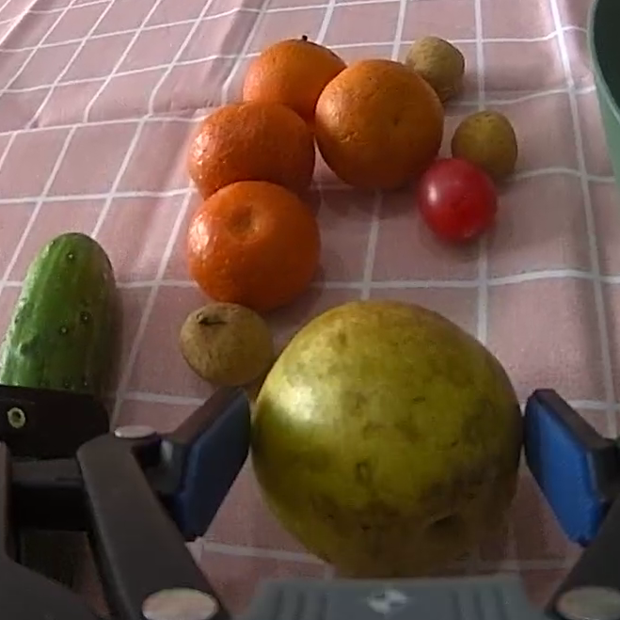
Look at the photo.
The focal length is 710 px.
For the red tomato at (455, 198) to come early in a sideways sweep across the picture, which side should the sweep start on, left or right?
right
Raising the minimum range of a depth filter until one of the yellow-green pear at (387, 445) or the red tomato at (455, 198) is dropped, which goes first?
the yellow-green pear
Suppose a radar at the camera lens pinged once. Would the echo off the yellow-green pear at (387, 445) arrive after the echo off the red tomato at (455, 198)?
no
